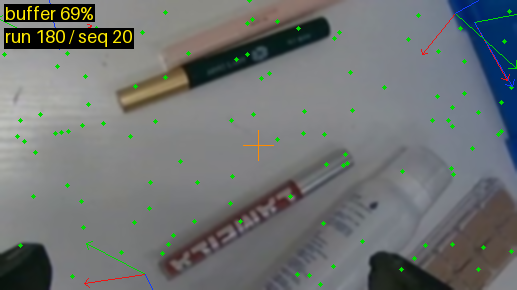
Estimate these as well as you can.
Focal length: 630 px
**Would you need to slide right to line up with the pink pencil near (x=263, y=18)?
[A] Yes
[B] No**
A

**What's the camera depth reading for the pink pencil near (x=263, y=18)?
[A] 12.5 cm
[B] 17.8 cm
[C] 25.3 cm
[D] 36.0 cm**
D

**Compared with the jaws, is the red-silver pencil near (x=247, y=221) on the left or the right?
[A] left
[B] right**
B

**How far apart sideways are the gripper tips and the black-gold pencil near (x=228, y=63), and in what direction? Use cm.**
right: 0.3 cm

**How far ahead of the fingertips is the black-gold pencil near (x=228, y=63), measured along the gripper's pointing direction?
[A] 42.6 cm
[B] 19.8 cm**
B

